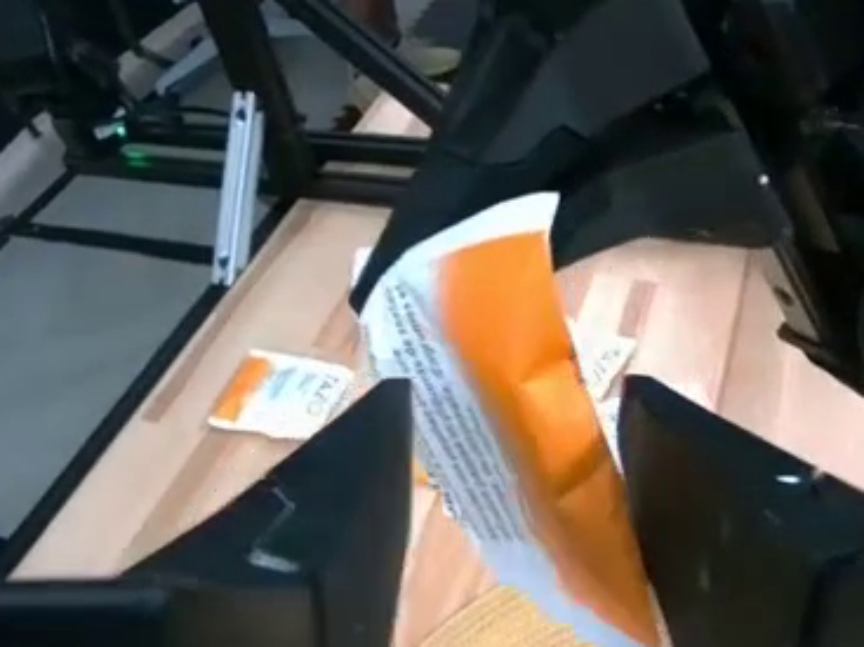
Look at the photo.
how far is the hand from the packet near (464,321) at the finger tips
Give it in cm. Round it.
2 cm away.
